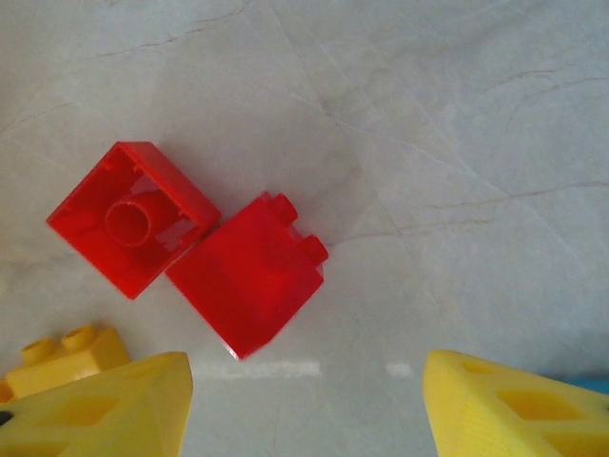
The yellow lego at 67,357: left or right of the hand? left
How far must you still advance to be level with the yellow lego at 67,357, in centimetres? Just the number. 2.1
